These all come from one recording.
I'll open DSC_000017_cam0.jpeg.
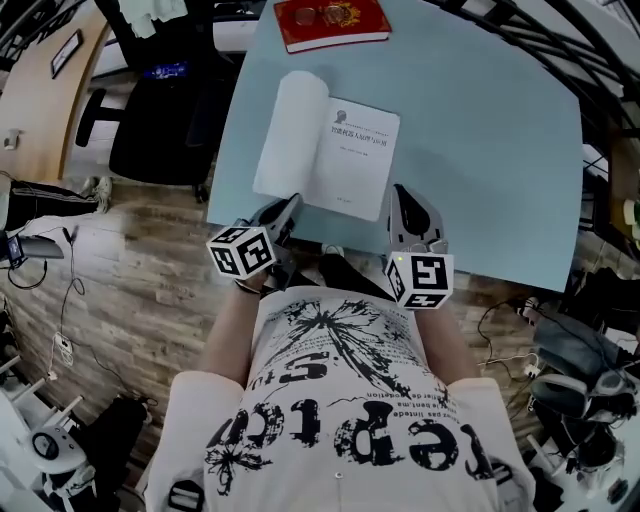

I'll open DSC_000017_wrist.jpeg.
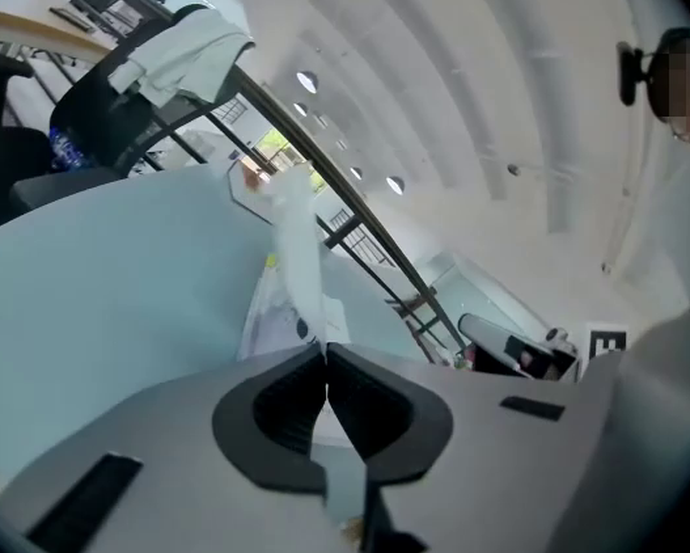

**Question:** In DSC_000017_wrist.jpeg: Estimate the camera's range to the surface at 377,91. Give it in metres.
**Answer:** 3.40 m

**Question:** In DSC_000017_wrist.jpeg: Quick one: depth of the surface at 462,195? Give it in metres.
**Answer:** 4.59 m

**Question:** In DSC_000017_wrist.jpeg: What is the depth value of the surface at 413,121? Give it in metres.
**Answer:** 3.63 m

